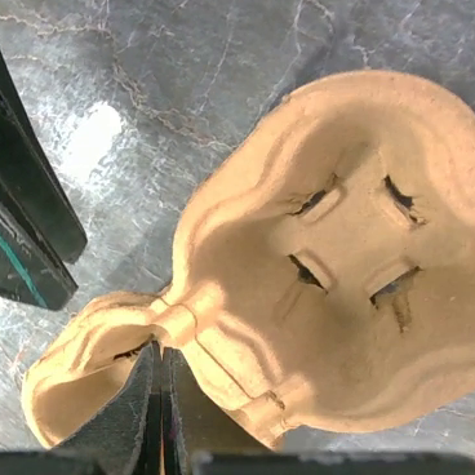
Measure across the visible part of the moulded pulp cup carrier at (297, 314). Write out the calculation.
Actual size ~ 10.2 cm
Opposite edges: (186, 209), (409, 421)
Size in the image = sqrt((409 - 186)**2 + (421 - 209)**2) = 308 px
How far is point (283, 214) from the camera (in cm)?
18.5
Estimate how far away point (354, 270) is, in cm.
19.5
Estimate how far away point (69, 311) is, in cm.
27.5
